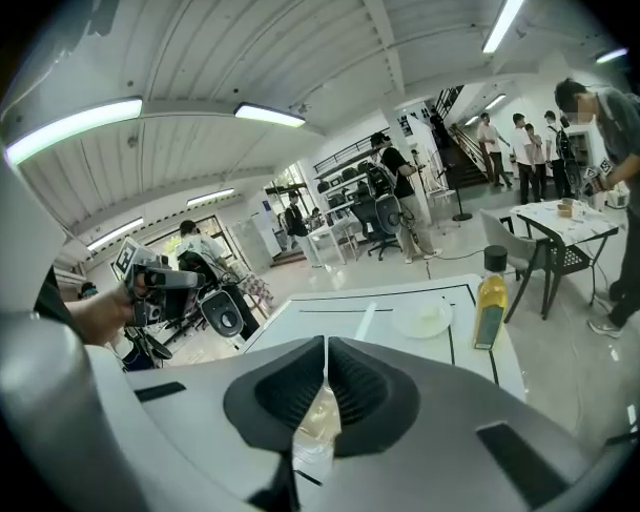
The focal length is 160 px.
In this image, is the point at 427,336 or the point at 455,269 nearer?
the point at 427,336

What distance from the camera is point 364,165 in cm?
291.3

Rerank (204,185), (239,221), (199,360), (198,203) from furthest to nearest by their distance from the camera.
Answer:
(239,221)
(198,203)
(204,185)
(199,360)

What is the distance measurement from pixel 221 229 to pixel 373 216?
14.822 feet

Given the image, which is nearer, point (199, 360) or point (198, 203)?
point (199, 360)

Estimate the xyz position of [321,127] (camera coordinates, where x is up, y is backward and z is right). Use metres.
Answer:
(3.045, -3.189, 0.007)

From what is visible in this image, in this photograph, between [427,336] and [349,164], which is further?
[349,164]

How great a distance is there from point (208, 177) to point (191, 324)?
339.5 cm

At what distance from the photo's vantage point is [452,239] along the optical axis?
2.130 metres

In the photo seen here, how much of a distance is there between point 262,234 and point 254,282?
3.461 m

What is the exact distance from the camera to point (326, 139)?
3405mm

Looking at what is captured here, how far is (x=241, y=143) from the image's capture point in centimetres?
246.8

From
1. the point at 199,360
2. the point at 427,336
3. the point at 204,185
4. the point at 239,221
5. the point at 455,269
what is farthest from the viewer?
the point at 239,221

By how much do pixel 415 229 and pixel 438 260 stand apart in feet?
1.722

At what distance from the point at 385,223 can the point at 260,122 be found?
2.606 meters

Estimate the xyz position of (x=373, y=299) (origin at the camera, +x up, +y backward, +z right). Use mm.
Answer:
(-145, -509, 179)

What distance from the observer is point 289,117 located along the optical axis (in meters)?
1.871

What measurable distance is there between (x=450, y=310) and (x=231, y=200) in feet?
19.205

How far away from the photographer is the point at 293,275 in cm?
369.6

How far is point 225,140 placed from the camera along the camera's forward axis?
84.61 inches

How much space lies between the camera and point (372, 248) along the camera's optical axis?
2.973m

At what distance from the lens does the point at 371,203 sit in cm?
221.9

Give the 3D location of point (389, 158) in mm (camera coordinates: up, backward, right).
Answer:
(1203, -1680, 844)
